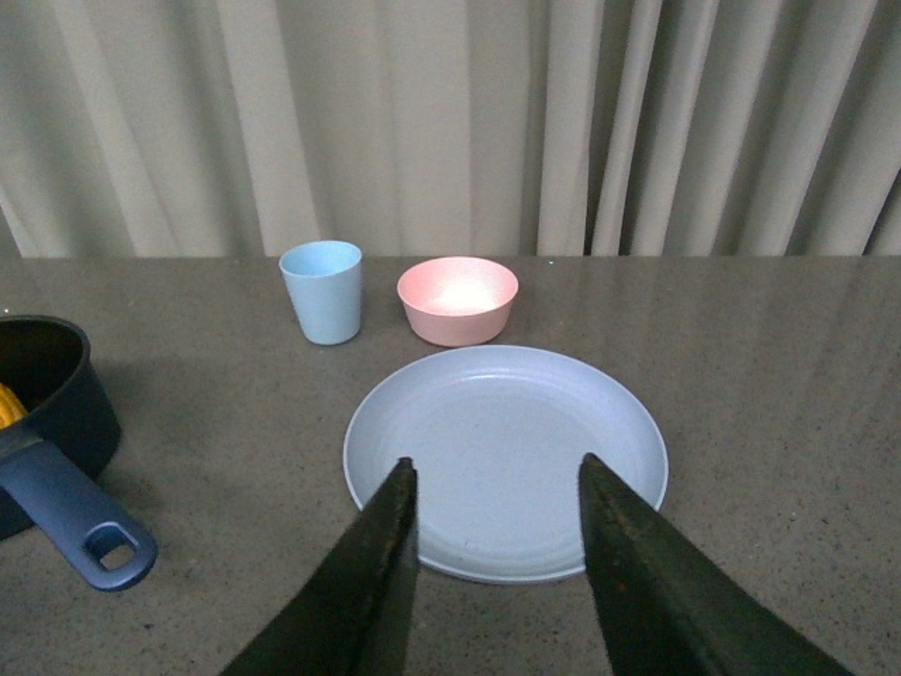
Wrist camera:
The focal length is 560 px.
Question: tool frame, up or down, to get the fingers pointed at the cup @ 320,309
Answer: down

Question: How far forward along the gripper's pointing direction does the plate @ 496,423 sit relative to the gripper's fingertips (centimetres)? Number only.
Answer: 27.6

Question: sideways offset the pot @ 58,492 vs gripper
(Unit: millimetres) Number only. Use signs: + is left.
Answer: +208

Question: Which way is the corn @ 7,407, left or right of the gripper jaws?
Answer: left

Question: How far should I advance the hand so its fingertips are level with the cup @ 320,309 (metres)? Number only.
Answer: 0.389

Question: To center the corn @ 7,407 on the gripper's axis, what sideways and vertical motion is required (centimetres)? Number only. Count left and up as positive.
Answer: (+33.2, -17.2)

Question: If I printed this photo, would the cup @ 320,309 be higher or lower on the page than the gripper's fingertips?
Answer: higher

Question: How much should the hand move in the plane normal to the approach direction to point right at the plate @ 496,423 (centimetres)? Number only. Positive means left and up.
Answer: (-2.7, -20.5)

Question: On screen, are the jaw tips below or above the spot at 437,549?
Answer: above

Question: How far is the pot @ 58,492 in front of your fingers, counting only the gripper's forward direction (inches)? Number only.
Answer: 5.1

